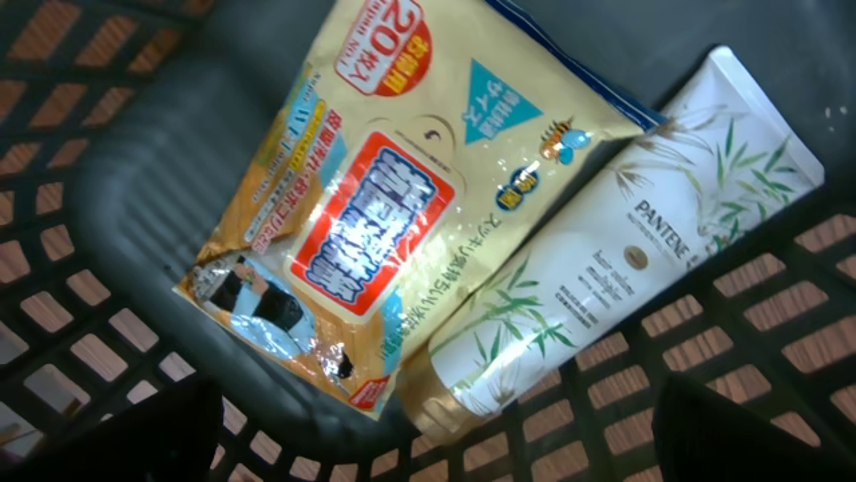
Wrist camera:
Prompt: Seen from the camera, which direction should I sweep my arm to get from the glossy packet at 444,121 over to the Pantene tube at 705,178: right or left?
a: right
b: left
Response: a

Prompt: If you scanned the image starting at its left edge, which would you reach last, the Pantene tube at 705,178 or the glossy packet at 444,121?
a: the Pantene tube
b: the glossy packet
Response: a

